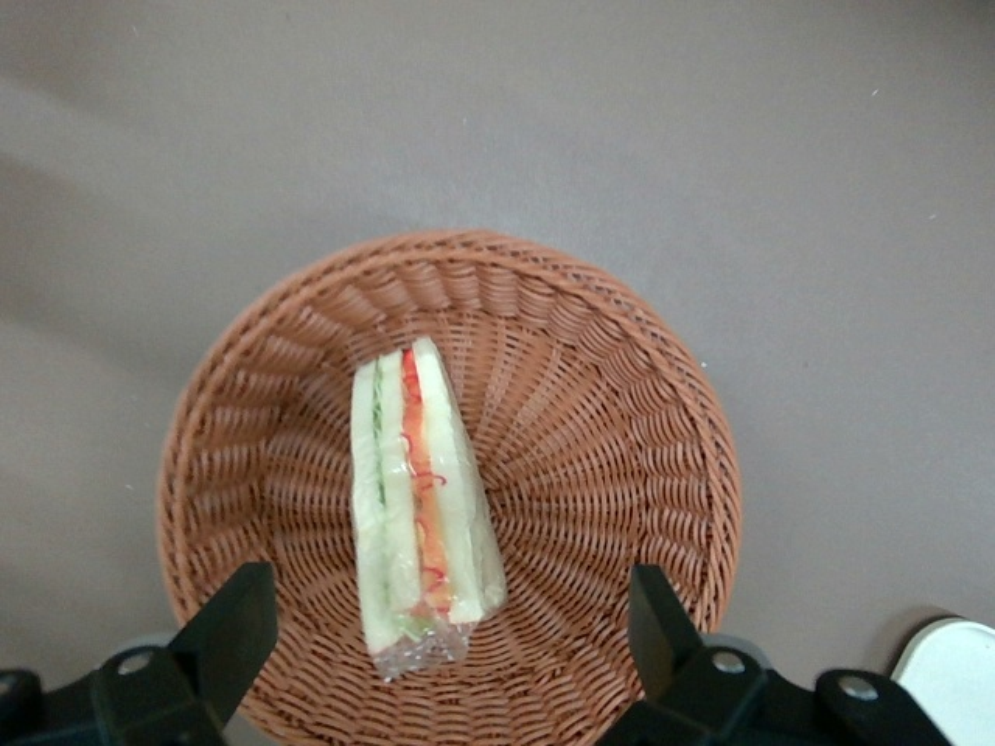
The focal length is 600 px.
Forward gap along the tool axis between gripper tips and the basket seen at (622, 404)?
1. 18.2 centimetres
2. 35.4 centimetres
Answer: 1. 18.2 centimetres
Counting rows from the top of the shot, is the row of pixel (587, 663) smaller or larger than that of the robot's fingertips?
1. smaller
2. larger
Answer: 2. larger
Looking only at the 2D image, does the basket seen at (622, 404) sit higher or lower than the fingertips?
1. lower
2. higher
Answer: 2. higher
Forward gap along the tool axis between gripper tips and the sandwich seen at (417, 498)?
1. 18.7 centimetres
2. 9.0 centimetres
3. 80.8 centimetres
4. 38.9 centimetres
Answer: 2. 9.0 centimetres
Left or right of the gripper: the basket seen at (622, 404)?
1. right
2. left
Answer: 1. right
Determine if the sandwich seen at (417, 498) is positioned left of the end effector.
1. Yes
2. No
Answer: 1. Yes
